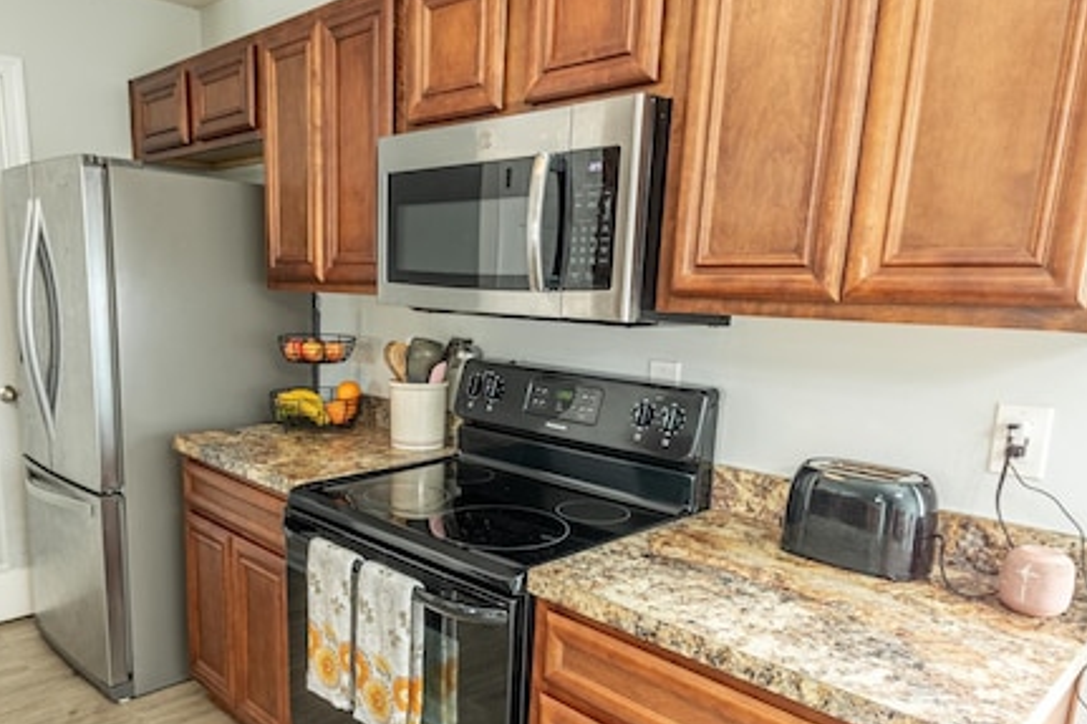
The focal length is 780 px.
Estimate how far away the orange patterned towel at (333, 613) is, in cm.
178.3
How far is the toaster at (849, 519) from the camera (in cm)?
139.6
